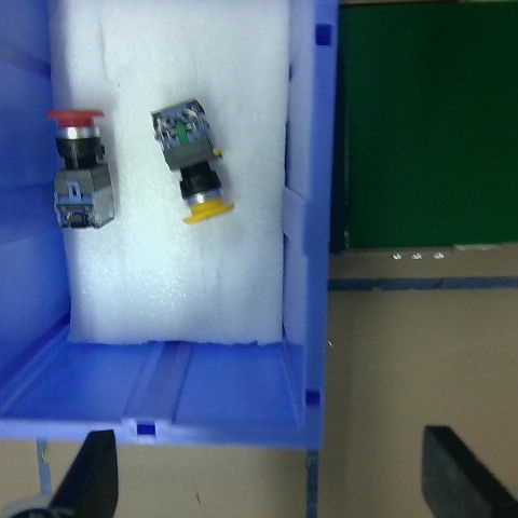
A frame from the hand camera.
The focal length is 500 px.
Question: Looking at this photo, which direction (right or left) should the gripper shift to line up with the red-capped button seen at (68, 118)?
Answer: Left

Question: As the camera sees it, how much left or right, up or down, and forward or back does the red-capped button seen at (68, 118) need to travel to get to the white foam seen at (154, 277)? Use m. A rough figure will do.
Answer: Right 0.05 metres, then down 0.10 metres, then forward 0.04 metres

